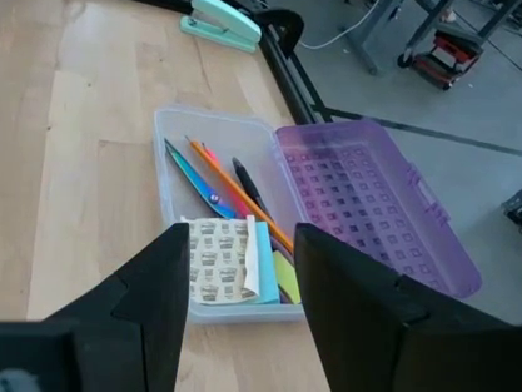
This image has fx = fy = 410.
1. Estimate the straight-line distance from the gripper tips to the small printed card @ (219, 256). Reply in plain English.
It measures 21.4 centimeters.
